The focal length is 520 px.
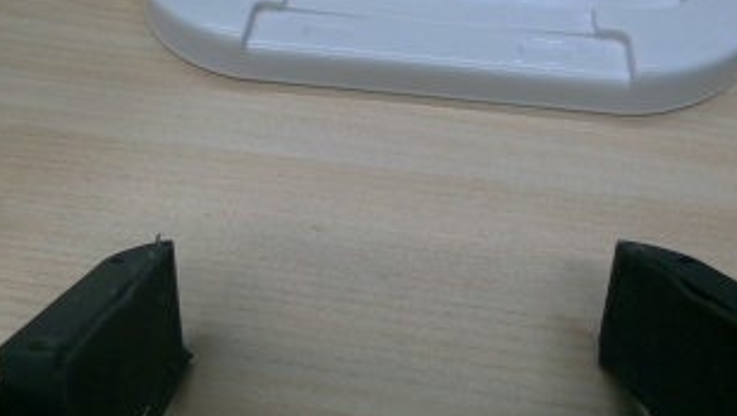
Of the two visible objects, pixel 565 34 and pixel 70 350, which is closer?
pixel 70 350

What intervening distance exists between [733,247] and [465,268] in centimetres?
5.8

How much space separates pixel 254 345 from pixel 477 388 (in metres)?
0.04

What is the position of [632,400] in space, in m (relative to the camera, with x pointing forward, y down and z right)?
(0.096, 0.036, 0.049)

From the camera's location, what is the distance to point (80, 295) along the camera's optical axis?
63mm

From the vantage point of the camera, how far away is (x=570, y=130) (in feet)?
0.43

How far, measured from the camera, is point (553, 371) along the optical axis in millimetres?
98

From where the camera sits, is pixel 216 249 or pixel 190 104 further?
pixel 190 104

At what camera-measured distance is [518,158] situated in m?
0.12

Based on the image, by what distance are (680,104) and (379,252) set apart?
0.08 m

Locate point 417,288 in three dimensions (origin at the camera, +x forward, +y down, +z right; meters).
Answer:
(0.106, 0.016, 0.010)

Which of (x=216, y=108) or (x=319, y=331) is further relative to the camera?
(x=216, y=108)

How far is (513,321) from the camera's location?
104 millimetres

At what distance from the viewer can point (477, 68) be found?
0.414 feet

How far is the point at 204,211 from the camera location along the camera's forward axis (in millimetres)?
114

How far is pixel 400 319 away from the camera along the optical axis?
103 millimetres

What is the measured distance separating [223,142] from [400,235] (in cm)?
4.9

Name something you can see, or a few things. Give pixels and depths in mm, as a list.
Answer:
- lid (460,17): 143 mm
